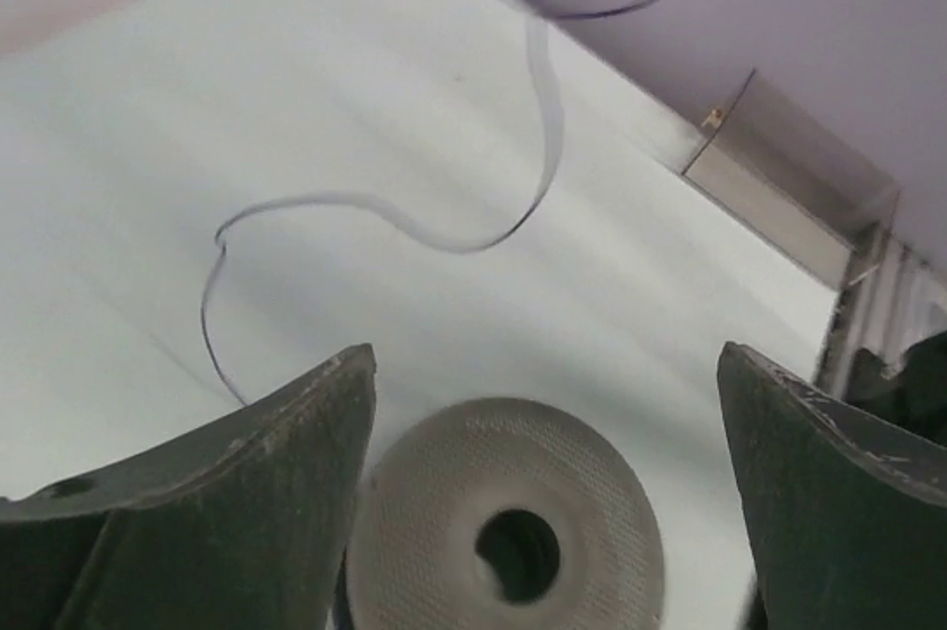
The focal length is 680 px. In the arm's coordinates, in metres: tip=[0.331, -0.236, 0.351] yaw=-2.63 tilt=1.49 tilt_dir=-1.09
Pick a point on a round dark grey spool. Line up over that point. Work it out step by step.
Round dark grey spool: at (437, 625)
Where the gripper would land: (337, 585)
Gap right in the image: about 0.048 m
Gap up in the image: about -0.026 m
Image right, in the arm's axes = (cos(yaw), sin(yaw)) = (cos(-2.63), sin(-2.63)) = (-0.872, -0.490)
Image up, in the arm's axes = (-sin(yaw), cos(yaw)) = (0.490, -0.872)
Move = gap right * image right + gap up * image up = 0.048 * (-0.872, -0.490) + (-0.026) * (0.490, -0.872) = (-0.055, -0.001) m
New position = tip + move = (0.331, -0.236) + (-0.055, -0.001) = (0.276, -0.237) m
Distance to move = sqrt((-0.055)^2 + (-0.001)^2) = 0.055 m
Lined up before the move (within 0.02 m)? 0.055 >= 0.02, so no
